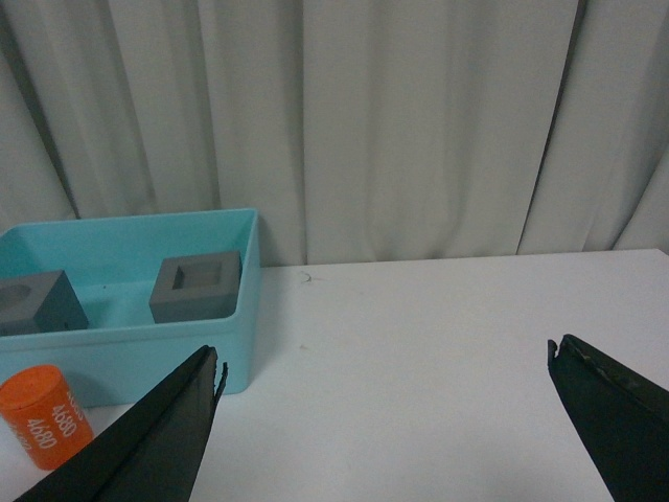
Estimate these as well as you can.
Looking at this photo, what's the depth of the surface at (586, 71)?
Roughly 0.479 m

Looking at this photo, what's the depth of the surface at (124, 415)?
Roughly 0.075 m

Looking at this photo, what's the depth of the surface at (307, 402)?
Roughly 0.414 m

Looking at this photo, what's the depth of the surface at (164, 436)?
Roughly 0.075 m

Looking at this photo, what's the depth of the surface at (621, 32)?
Roughly 0.456 m

